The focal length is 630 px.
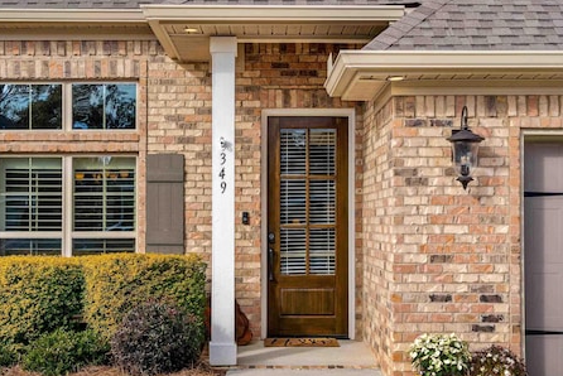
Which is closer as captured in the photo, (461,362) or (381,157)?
(461,362)

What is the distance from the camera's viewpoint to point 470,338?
4.95 meters

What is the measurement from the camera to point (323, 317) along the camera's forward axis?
6726 mm

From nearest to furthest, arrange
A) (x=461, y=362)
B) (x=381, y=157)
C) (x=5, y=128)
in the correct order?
(x=461, y=362) < (x=381, y=157) < (x=5, y=128)

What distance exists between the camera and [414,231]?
5.01 meters

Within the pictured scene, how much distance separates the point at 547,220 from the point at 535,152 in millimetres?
556

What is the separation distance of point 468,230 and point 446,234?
18 centimetres

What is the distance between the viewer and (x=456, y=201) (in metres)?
5.03

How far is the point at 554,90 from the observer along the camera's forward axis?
5086 mm

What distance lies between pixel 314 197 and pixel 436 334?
7.61ft

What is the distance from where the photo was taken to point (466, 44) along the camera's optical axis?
16.0 feet

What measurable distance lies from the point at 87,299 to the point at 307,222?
242 cm

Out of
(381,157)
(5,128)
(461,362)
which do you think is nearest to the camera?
(461,362)

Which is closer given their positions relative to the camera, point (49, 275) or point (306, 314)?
point (49, 275)

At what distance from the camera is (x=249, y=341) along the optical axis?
253 inches

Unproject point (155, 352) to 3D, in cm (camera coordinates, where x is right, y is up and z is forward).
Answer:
(-104, -136, 513)

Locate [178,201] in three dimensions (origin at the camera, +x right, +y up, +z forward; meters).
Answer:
(-1.07, -0.14, 6.50)

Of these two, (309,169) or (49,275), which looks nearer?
(49,275)

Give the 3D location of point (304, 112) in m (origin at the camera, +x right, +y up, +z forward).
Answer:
(0.24, 0.79, 6.72)

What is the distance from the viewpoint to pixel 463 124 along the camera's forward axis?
4.96m

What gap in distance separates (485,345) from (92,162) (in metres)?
4.20

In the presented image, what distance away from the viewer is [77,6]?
6317mm

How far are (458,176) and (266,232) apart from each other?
239cm
